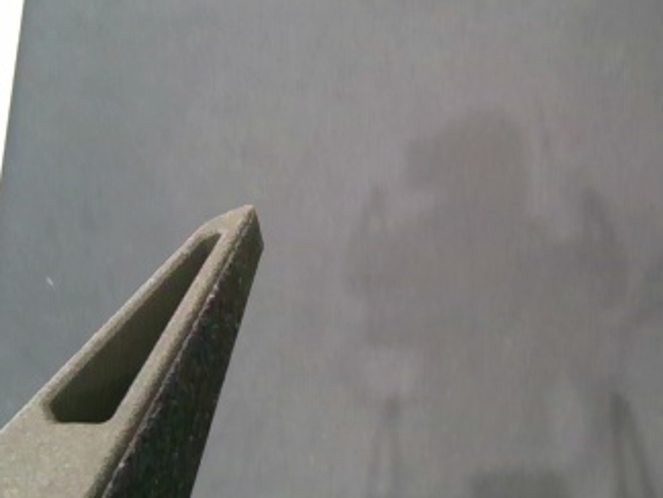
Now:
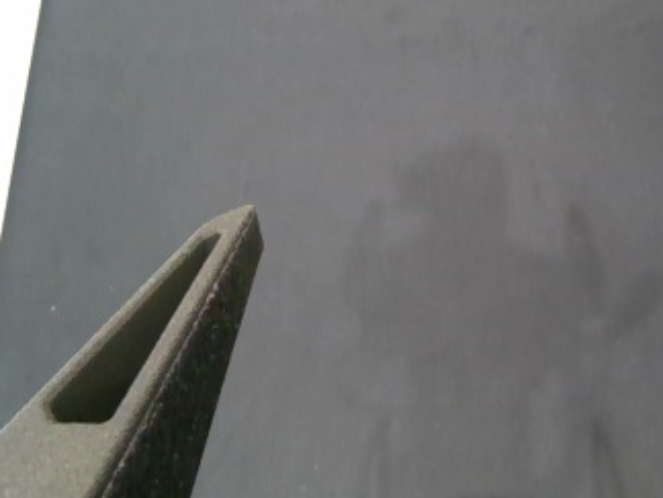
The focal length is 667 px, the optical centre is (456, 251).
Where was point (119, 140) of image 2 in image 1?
[111, 107]
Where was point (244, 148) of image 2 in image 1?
[240, 110]
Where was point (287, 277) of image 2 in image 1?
[288, 242]
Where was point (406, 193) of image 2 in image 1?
[409, 151]
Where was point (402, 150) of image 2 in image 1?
[403, 106]
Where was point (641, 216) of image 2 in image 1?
[657, 166]
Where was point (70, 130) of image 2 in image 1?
[61, 98]
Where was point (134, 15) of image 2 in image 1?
out of view
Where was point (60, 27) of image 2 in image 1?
out of view
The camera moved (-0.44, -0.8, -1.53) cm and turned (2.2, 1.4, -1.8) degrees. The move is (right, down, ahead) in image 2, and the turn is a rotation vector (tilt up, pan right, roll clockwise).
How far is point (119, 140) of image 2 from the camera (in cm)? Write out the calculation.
In image 1: (111, 107)
Lens distortion: small
Without the rotation = (111, 107) rotated by (-2.2, -1.4, 1.8) degrees = (97, 121)
Shift in x = 97 - 119 = -22 px
Pixels from centre = 97 - 456 = -359 px
Depth = (focal length * move right - pixels from centre * move ahead) / shift = (667 * (-0.44) - (-359) * (-1.53)) / (-22) = (-293.48 - 549.27) / (-22) = -842.75 / (-22) = 38.3 cm
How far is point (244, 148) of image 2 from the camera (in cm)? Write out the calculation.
In image 1: (240, 110)
Lens distortion: small
Without the rotation = (240, 110) rotated by (-2.2, -1.4, 1.8) degrees = (228, 129)
Shift in y = 129 - 148 = -19 px
Pixels from centre = 129 - 251 = -122 px
Depth = (focal length * move down - pixels from centre * move ahead) / shift = (667 * (-0.8) - (-122) * (-1.53)) / (-19) = (-533.6 - 186.66) / (-19) = -720.26 / (-19) = 37.9 cm
